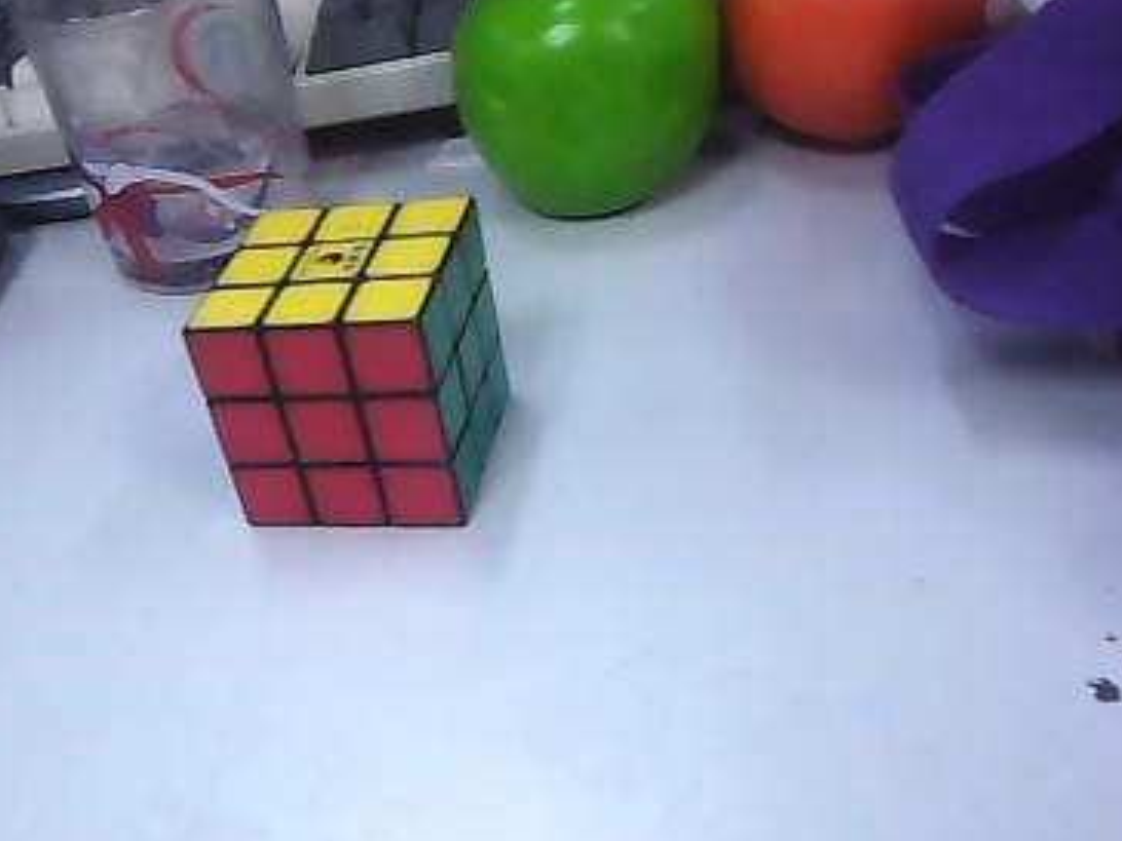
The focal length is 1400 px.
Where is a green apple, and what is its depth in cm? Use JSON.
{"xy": [587, 56], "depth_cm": 39.8}
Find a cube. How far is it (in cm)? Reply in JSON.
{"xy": [346, 340], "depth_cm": 30.9}
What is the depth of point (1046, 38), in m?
0.31
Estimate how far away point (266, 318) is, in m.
0.31
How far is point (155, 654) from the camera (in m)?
0.32
